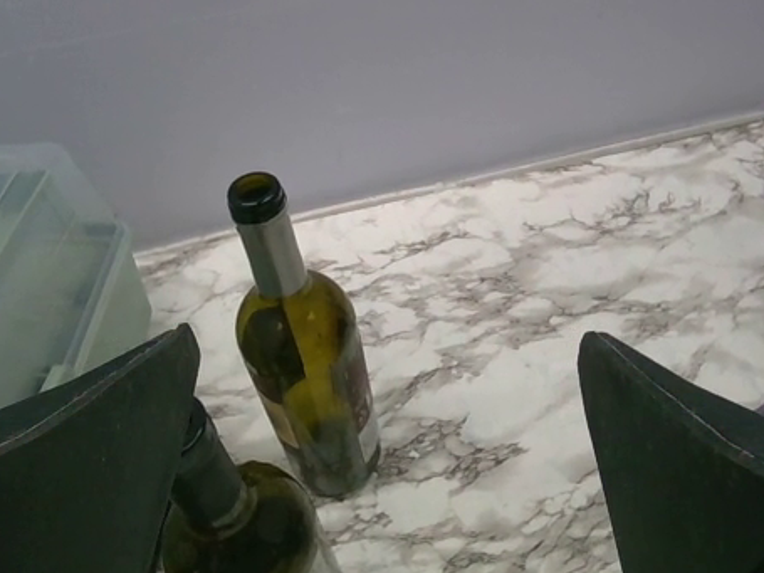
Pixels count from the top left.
The lateral move that lines the hand up with the dark green wine bottle at (298,335) is 6 cm left.
For the fingers to line up with the translucent plastic box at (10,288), the hand should shift 26 cm left.
The camera sees the translucent plastic box at a depth of 43 cm.
Along the camera's viewing axis, the dark green wine bottle at (298,335) is 38 cm out.
